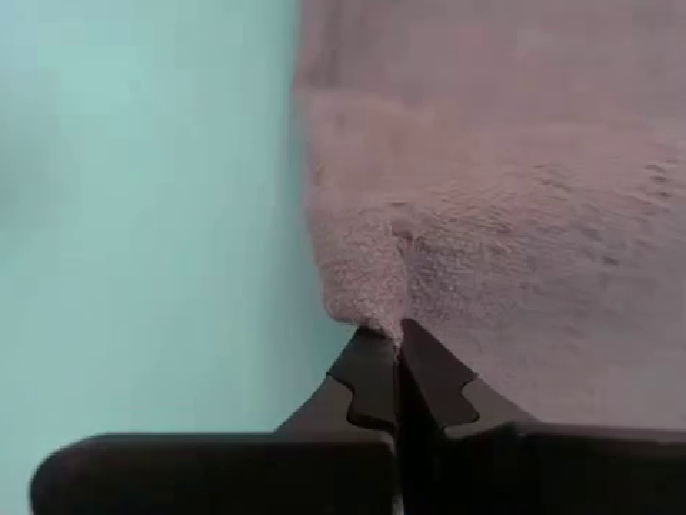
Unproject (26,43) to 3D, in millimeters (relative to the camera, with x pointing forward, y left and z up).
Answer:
(216, 150, 101)

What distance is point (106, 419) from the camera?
0.176 metres

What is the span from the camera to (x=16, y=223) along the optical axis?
0.194 meters

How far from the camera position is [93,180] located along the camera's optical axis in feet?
0.656

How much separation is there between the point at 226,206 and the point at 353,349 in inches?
5.13

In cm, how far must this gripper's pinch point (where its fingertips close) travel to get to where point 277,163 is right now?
11.9

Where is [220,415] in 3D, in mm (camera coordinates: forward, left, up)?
(178, 47, -61)

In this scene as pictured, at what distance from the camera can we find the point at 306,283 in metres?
0.192

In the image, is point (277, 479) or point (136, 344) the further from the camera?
point (136, 344)

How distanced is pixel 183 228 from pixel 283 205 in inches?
1.71

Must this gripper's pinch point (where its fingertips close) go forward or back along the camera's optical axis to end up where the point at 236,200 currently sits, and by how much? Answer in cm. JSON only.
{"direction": "forward", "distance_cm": 9.0}

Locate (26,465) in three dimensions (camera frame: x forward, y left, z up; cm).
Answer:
(17.1, 12.0, -7.9)

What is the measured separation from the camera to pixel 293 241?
0.642ft

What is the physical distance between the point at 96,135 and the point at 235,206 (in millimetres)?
73

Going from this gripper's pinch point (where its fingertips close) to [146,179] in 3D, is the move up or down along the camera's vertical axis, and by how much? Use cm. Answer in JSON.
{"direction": "up", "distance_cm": 5.4}

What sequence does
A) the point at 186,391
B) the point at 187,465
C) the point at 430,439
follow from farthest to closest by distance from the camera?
the point at 186,391
the point at 430,439
the point at 187,465

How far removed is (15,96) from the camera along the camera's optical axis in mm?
209

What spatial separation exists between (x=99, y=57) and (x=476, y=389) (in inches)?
8.99

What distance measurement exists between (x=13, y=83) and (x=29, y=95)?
0.40 inches

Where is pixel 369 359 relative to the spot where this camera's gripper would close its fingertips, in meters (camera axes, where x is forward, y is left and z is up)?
(-0.028, 0.004, 0.002)

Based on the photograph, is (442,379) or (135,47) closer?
(442,379)

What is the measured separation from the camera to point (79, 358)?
18.1cm

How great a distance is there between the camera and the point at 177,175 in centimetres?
20.2

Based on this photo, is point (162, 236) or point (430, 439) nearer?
point (430, 439)

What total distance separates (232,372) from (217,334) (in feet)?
0.054

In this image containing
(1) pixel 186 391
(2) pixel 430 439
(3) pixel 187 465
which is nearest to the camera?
(3) pixel 187 465

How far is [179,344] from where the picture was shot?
0.603 ft
